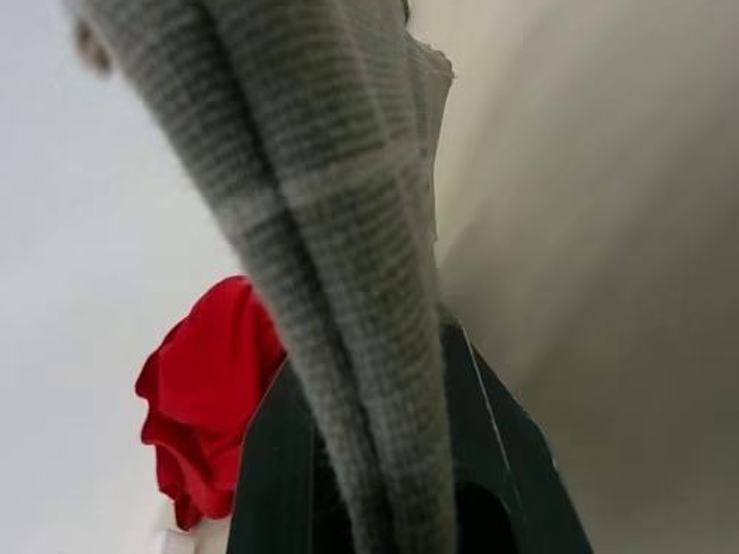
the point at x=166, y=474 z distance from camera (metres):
0.428
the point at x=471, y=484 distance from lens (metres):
0.061
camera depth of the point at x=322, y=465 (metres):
0.063
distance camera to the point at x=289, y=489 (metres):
0.061
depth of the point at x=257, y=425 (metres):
0.070
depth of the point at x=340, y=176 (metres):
0.056
